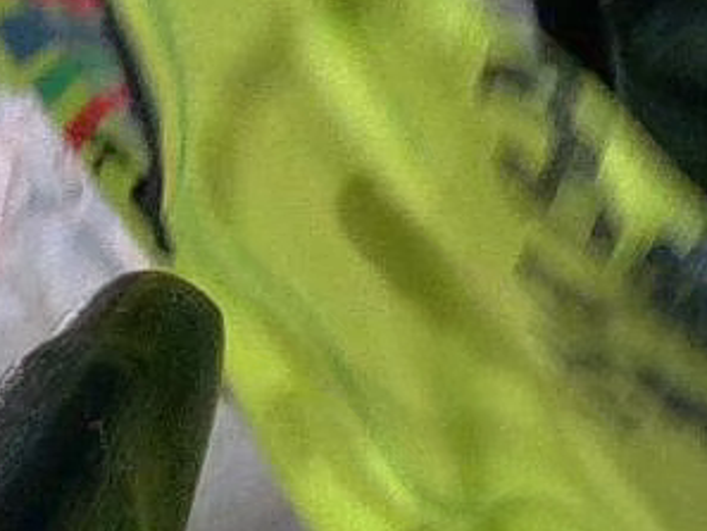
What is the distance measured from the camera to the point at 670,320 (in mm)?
113

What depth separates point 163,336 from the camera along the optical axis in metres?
0.087

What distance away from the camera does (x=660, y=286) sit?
112 millimetres

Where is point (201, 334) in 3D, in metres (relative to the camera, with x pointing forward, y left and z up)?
(0.095, 0.014, -0.007)

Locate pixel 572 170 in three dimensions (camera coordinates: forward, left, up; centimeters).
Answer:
(11.4, -2.6, 1.1)

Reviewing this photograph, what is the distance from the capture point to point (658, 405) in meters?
0.121

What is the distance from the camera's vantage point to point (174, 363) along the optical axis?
0.087m

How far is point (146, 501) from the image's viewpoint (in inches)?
3.16

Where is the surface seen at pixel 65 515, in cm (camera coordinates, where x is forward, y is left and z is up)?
(6.6, 1.9, -1.6)

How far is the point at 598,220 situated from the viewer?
0.114 m

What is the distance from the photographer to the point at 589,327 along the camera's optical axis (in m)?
0.126

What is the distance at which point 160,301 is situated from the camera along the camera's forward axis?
9.1 cm
